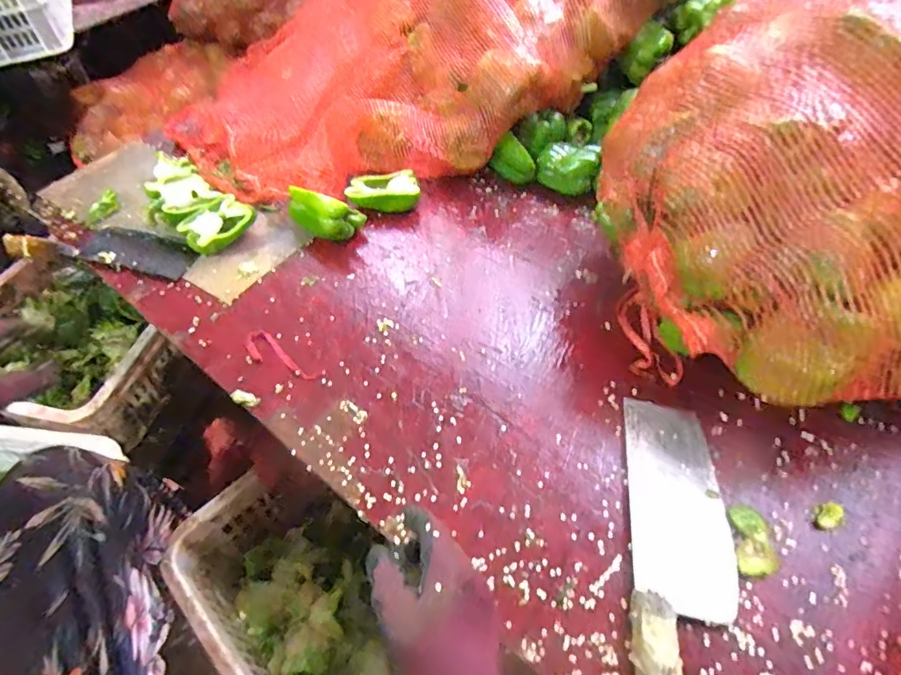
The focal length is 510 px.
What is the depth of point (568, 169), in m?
0.764
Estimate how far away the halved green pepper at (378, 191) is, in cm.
77.3
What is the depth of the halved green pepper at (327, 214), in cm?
73.4
